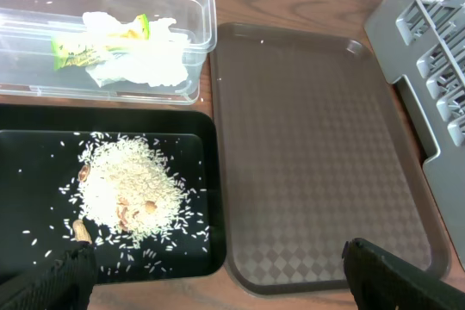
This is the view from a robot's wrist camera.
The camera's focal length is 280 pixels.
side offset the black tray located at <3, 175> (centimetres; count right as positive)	-23.5
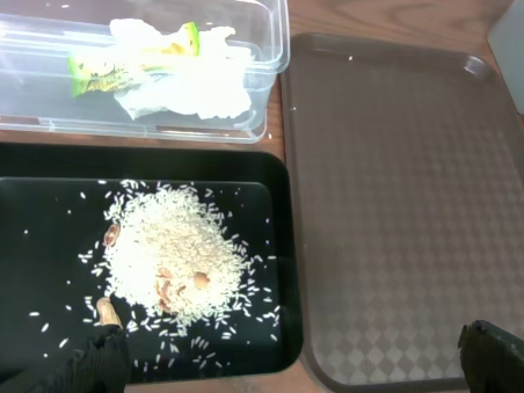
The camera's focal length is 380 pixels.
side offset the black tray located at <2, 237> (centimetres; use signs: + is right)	-23.6
